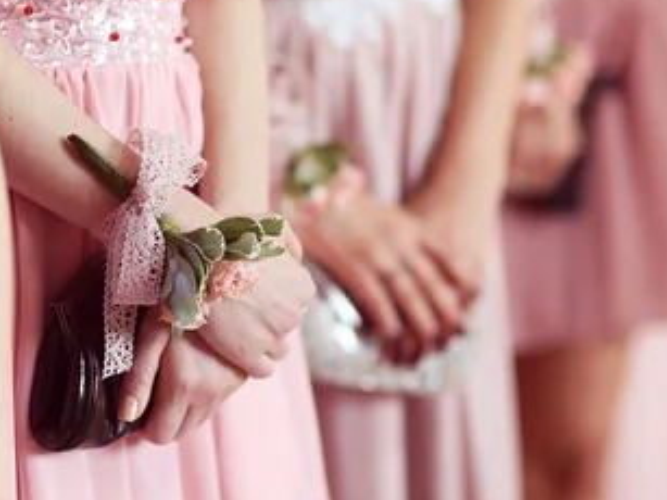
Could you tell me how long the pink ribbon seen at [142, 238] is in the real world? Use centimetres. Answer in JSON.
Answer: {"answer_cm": 15.3}
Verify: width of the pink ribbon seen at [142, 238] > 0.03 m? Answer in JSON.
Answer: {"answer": true}
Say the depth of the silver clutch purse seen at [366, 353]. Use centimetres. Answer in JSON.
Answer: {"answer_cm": 192.4}
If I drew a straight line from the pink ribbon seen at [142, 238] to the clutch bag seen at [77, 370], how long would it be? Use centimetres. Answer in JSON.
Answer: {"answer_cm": 9.4}
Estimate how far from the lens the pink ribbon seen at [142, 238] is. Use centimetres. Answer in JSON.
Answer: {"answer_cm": 156.6}
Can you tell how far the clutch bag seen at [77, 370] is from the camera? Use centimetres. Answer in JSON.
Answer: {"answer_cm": 158.6}
